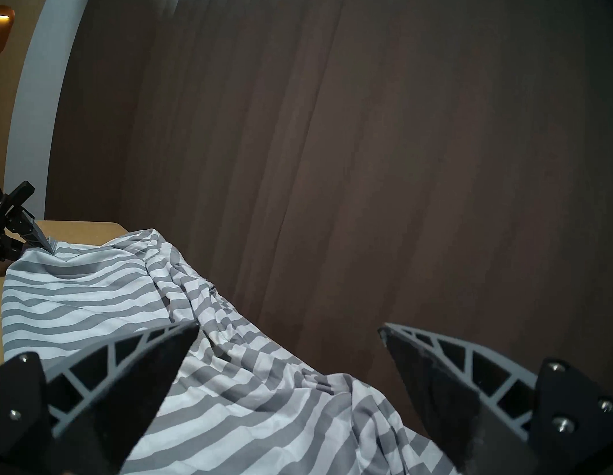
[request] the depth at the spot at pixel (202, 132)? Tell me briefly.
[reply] I'd estimate 138.8 cm.
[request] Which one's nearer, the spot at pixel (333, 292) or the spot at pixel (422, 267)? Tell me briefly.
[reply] The spot at pixel (422, 267) sits closer.
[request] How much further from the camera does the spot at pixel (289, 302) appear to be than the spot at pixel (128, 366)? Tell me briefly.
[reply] It's 95.5 cm deeper.
